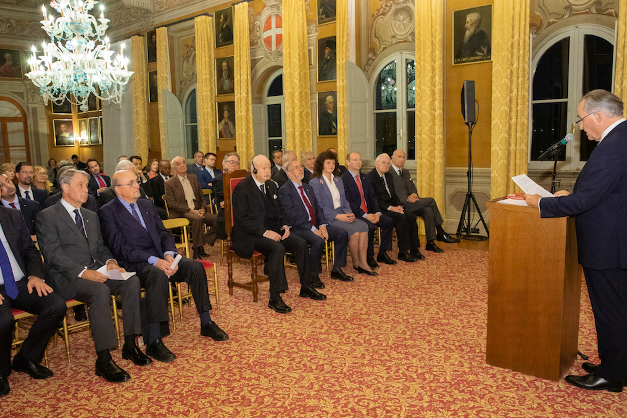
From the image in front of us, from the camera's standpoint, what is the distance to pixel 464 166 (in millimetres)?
8086

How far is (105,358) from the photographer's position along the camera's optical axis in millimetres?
3398

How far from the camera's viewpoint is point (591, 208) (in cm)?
293

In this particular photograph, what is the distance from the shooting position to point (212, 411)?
295 centimetres

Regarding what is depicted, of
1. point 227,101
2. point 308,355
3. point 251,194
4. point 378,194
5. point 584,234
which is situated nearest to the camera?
point 584,234

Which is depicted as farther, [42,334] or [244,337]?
[244,337]

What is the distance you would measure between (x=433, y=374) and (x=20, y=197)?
4421 mm

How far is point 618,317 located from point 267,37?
890cm

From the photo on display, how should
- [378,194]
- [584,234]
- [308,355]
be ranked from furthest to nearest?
[378,194]
[308,355]
[584,234]

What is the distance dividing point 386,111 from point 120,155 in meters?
7.98

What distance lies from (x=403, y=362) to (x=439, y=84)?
17.9 ft

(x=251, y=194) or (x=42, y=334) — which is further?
(x=251, y=194)

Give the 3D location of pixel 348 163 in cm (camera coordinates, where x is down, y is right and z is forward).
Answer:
(-59, 45, 657)

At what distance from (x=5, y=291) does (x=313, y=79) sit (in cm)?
730

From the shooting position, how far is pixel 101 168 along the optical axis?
47.1 ft

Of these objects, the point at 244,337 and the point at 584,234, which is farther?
the point at 244,337

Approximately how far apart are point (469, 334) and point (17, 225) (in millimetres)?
3562

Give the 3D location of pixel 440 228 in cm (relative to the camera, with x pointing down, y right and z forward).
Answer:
(29, 187, 742)

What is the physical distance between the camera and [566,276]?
10.3ft

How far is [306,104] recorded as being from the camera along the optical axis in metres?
9.65

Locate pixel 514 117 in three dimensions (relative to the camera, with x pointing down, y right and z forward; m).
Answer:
(-1.32, 2.88, 7.29)

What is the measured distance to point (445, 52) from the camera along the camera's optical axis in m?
8.00

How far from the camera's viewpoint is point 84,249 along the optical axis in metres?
3.72
